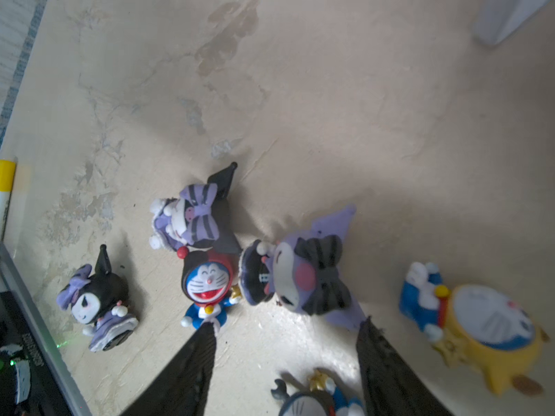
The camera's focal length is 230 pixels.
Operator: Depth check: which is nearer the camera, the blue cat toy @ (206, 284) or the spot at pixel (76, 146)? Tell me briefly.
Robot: The blue cat toy @ (206, 284) is closest.
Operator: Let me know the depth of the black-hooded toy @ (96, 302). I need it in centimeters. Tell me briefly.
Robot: Around 17.5 cm.
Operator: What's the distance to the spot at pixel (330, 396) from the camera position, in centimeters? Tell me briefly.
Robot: Maybe 11.6 cm.
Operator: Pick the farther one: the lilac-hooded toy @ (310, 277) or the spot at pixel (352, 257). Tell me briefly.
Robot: The spot at pixel (352, 257), I'd say.
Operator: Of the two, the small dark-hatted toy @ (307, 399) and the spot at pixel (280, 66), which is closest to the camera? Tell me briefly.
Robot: The small dark-hatted toy @ (307, 399) is nearer the lens.
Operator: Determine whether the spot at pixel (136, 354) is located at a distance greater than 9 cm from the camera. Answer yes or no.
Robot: Yes
